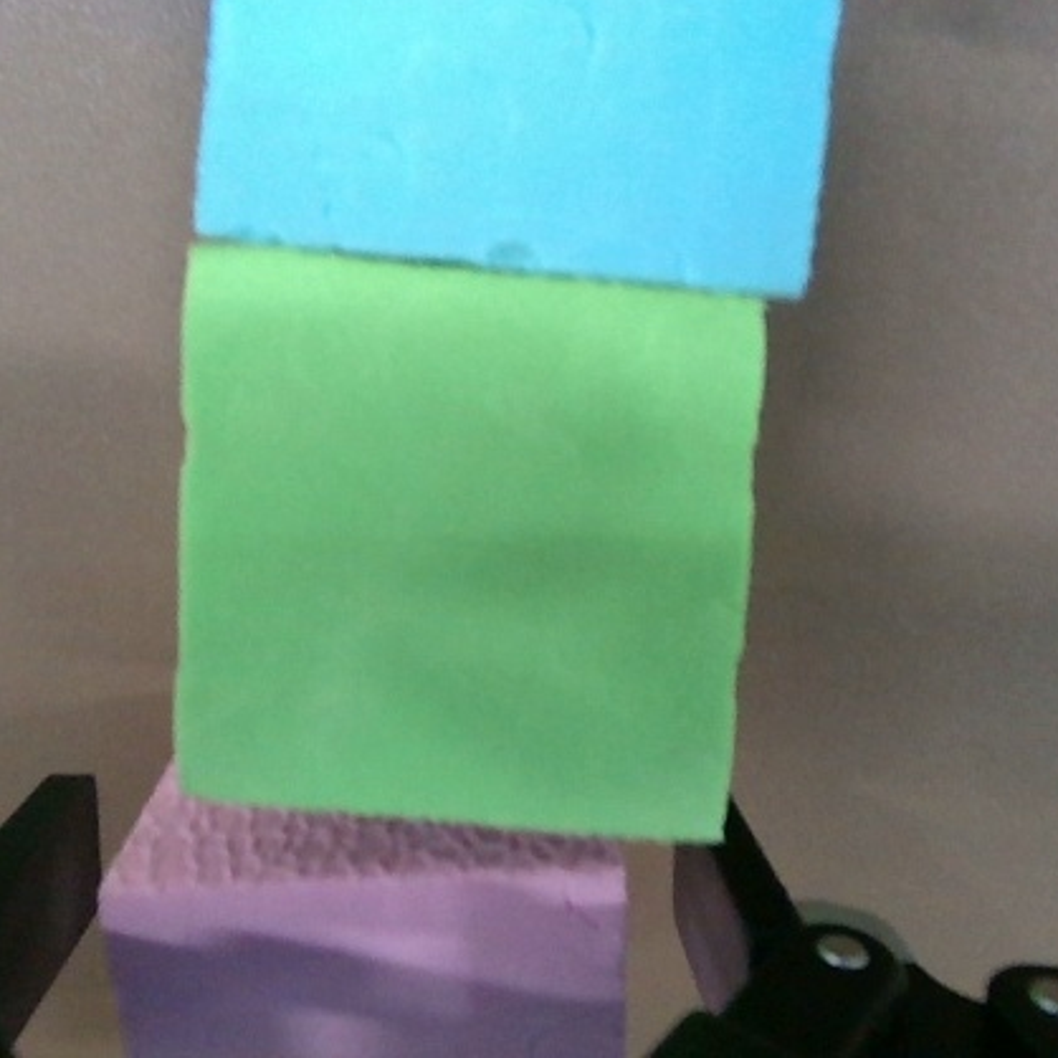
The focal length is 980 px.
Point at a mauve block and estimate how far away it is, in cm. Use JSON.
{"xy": [368, 983], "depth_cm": 11.2}
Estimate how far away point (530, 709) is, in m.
0.100
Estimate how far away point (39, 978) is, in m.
0.128
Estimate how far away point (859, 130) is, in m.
0.147
